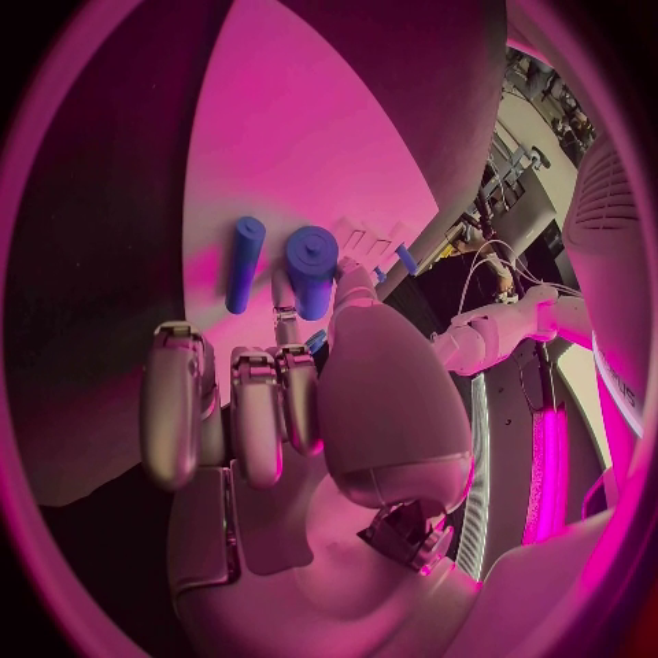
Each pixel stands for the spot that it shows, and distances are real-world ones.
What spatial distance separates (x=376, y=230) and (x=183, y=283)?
0.159 m

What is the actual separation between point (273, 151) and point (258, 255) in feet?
0.132

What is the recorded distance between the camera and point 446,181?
213 millimetres

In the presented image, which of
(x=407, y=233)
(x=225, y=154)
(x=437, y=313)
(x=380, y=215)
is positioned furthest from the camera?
(x=437, y=313)

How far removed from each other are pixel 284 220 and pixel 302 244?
0.019m

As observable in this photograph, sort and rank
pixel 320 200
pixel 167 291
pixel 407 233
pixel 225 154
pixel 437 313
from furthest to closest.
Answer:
pixel 437 313 > pixel 407 233 > pixel 320 200 > pixel 167 291 > pixel 225 154

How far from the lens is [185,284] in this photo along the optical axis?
0.269 feet

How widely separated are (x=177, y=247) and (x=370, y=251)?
0.158 metres

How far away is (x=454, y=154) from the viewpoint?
6.31 inches

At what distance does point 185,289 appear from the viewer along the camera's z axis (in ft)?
0.277

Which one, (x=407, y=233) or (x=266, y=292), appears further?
(x=407, y=233)

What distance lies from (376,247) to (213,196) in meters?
0.147

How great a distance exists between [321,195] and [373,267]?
6.98 inches

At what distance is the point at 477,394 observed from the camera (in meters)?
2.141

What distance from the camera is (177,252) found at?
0.068 meters

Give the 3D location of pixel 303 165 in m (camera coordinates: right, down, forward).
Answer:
(-0.010, -0.066, 0.079)

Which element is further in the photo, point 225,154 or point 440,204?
point 440,204

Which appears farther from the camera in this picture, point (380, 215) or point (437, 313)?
point (437, 313)

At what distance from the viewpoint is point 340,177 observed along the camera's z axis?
0.331 ft

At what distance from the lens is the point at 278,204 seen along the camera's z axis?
89mm

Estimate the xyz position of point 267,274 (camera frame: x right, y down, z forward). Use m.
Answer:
(-0.041, -0.031, 0.130)

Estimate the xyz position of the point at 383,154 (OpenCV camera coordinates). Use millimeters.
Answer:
(42, -97, 104)

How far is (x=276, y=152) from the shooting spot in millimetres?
65
